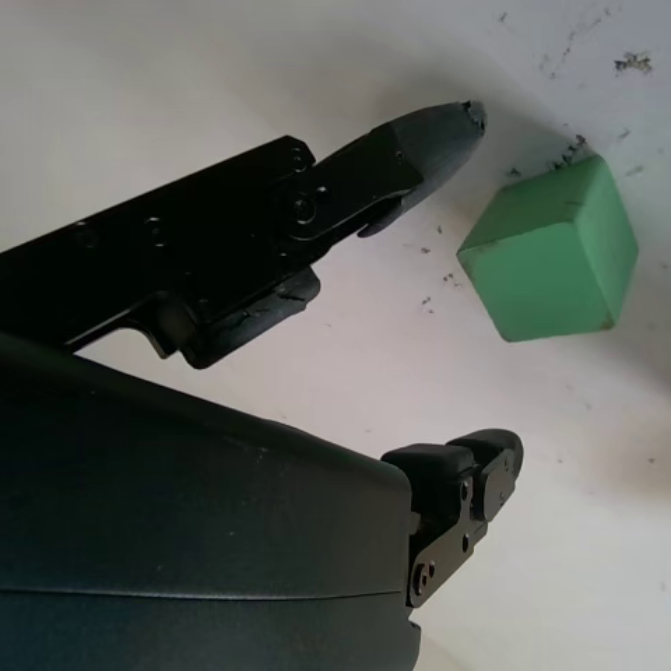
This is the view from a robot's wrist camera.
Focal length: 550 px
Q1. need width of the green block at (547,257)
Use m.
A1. About 0.065 metres

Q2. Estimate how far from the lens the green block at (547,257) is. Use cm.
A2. About 19.4 centimetres

